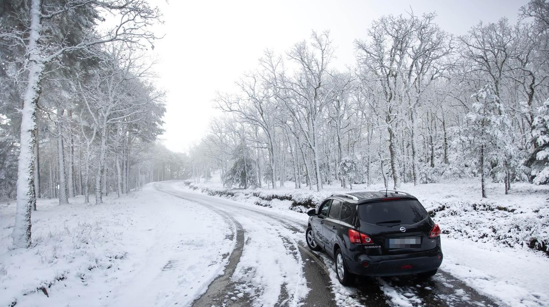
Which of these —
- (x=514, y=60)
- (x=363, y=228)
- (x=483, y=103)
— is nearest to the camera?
(x=363, y=228)

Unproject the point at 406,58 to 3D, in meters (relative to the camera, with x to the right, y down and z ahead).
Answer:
(10.21, -7.32, 18.89)

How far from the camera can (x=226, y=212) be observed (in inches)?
626

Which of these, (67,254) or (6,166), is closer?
(67,254)

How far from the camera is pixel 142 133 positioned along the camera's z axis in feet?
89.4

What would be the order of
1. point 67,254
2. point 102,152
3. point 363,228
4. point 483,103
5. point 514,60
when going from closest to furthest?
1. point 363,228
2. point 67,254
3. point 483,103
4. point 102,152
5. point 514,60

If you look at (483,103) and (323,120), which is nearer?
(483,103)

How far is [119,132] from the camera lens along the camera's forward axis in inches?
1024

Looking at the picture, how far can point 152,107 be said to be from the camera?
2464 centimetres

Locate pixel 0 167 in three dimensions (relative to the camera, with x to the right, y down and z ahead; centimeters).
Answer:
(-2761, 144, 2462)

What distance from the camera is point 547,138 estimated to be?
33.5 ft

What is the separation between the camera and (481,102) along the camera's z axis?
10969mm

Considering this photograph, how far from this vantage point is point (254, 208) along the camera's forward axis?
1797 cm

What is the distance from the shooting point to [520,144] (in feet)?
56.5

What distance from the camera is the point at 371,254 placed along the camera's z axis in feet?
13.7

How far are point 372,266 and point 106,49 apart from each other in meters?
20.7

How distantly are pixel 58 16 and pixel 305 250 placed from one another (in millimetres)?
13021

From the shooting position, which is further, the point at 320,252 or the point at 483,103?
the point at 483,103

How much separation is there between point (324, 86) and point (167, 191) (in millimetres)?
35159

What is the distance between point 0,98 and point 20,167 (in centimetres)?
1028

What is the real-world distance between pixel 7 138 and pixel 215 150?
27.4 metres

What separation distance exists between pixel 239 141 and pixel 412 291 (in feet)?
112

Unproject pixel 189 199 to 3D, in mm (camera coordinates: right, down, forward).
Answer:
(-9194, 4965, 26422)
